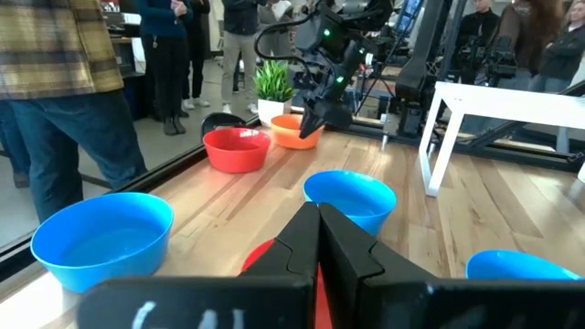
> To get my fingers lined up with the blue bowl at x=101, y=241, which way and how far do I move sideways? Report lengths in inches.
Left: 8.9 inches.
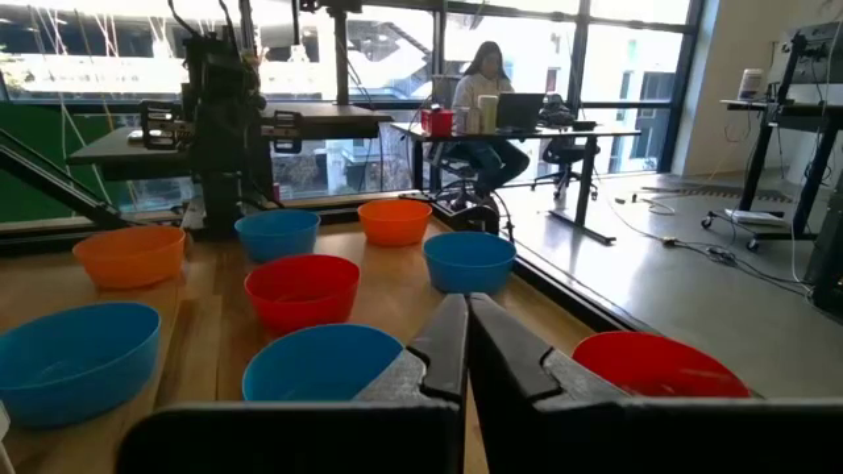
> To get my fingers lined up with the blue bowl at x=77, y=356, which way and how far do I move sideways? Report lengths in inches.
Left: 12.8 inches.
